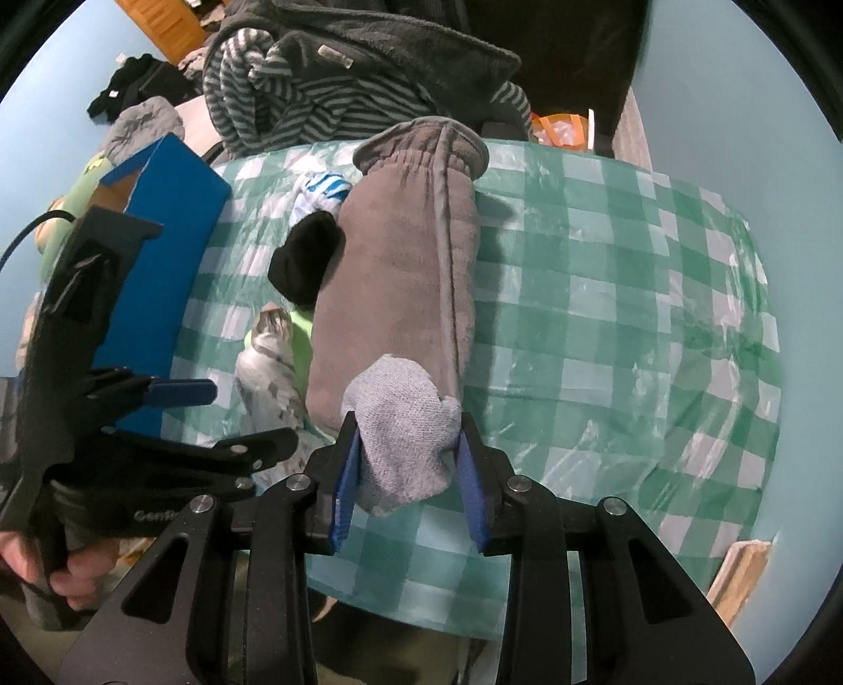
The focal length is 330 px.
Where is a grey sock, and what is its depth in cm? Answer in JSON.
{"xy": [403, 422], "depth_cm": 11.5}
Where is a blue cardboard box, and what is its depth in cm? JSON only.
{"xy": [169, 248], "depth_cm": 24.3}
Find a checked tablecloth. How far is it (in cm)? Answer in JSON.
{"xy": [606, 295], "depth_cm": 19.1}
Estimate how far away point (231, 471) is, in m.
0.109
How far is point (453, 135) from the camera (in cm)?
17.4
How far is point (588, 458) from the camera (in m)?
0.170
